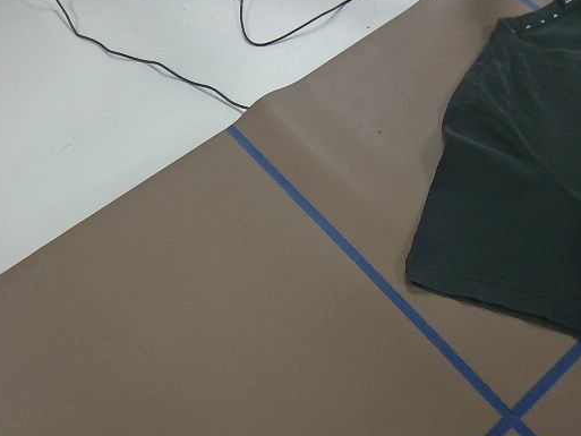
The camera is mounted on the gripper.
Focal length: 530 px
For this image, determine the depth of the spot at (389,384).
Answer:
44.4 cm.
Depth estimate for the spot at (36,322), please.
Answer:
49.2 cm.
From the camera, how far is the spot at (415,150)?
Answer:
56.0 cm.
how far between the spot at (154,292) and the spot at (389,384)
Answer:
23.1 cm.
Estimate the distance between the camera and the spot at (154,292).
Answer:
49.9 cm.
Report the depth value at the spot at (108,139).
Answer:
72.2 cm.
